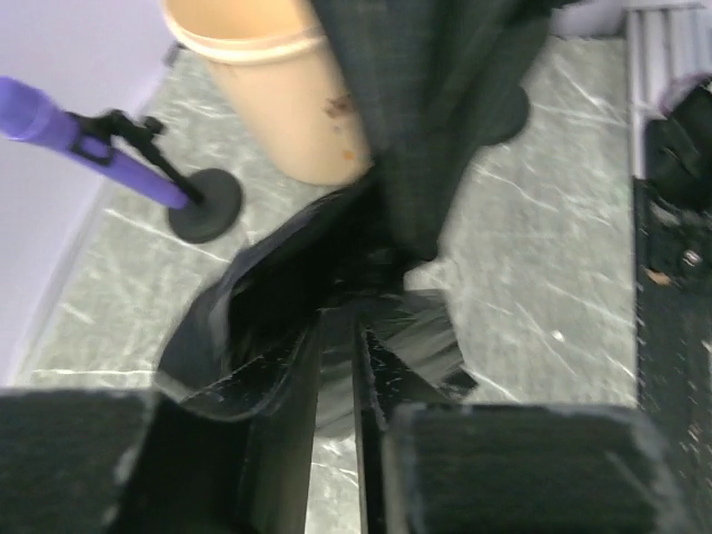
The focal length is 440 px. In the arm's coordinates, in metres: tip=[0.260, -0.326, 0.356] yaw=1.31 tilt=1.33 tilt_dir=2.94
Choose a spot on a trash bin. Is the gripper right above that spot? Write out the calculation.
Trash bin: at (265, 50)
Going straight down, the gripper lands at: (420, 425)
Gap right in the picture ≈ -0.093 m
Gap up in the picture ≈ 0.270 m
Picture right, in the arm's axes = (cos(yaw), sin(yaw)) = (cos(1.31), sin(1.31)) = (0.258, 0.966)
Picture up, in the arm's axes = (-sin(yaw), cos(yaw)) = (-0.966, 0.258)
Move = gap right × picture right + gap up × picture up = -0.093 × (0.258, 0.966) + 0.270 × (-0.966, 0.258) = (-0.285, -0.020) m
Target = tip + move = (0.260, -0.326) + (-0.285, -0.020) = (-0.025, -0.346) m
Distance to move = √((-0.285)² + (-0.020)²) = 0.286 m
Lined up (within 0.02 m)? 0.286 ≥ 0.02, so no
